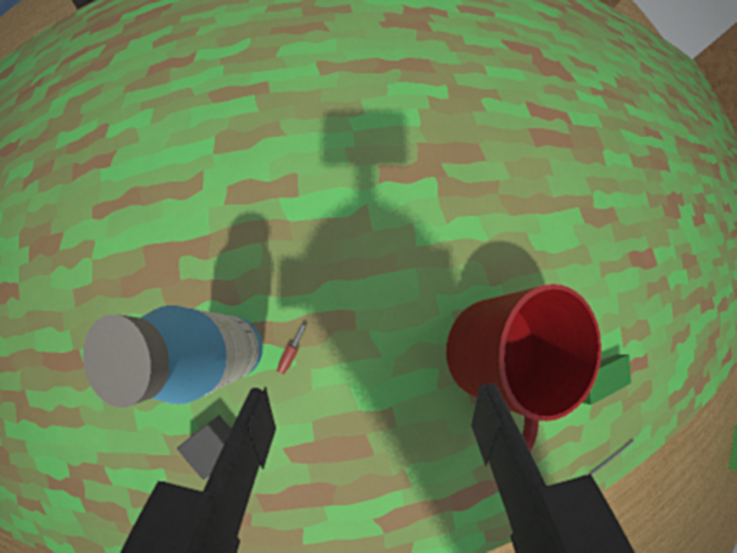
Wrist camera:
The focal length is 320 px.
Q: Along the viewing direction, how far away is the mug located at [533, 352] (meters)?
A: 0.236 meters
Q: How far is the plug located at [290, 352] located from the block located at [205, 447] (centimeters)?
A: 9.1 centimeters
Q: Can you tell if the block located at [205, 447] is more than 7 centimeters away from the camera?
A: yes
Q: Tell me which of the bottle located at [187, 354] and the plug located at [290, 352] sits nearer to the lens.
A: the bottle
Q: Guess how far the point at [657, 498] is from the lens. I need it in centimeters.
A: 105.0 centimeters
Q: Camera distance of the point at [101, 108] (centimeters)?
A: 23.3 centimeters
